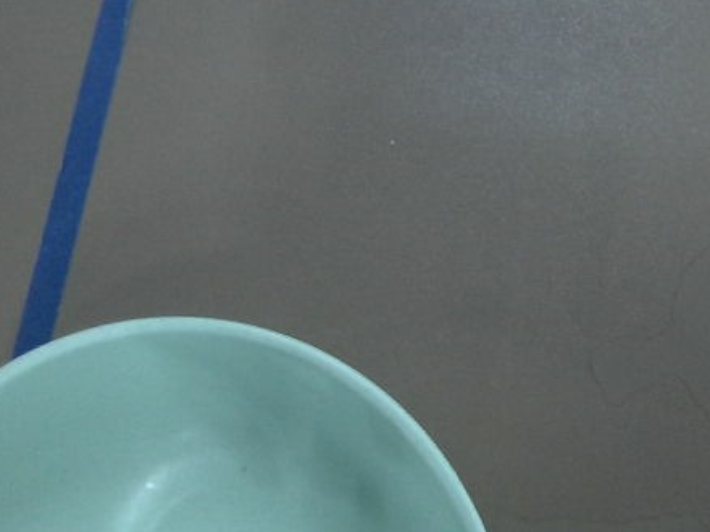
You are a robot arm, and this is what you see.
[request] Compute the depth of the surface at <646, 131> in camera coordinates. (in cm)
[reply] 20.7 cm
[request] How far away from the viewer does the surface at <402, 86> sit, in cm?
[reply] 21.7 cm
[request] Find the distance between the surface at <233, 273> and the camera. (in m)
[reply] 0.216 m
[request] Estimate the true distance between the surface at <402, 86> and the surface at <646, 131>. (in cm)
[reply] 7.1 cm
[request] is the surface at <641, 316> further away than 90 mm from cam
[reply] yes
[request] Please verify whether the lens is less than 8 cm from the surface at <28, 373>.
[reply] no
